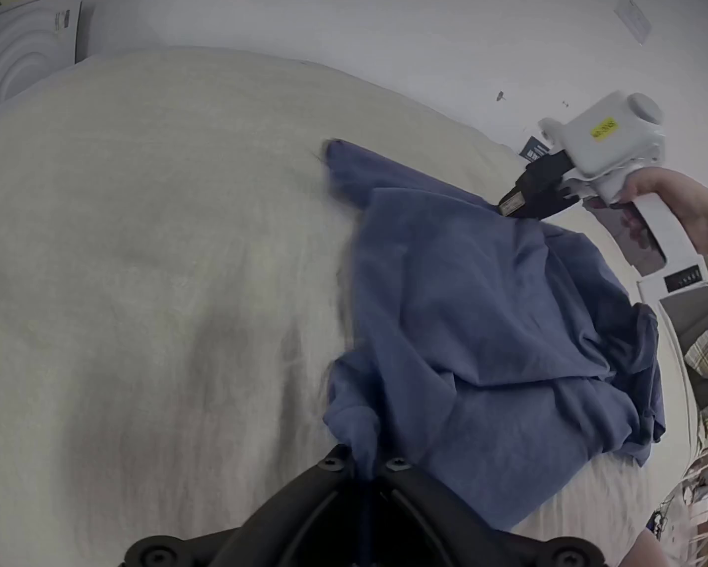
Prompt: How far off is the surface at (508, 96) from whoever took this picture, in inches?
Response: 32.9

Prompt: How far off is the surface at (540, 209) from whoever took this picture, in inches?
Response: 11.5

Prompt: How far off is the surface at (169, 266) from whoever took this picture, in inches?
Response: 5.1

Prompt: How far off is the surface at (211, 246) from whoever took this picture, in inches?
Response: 5.8

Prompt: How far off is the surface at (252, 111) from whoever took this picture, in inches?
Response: 10.9

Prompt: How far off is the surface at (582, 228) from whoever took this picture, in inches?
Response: 23.7

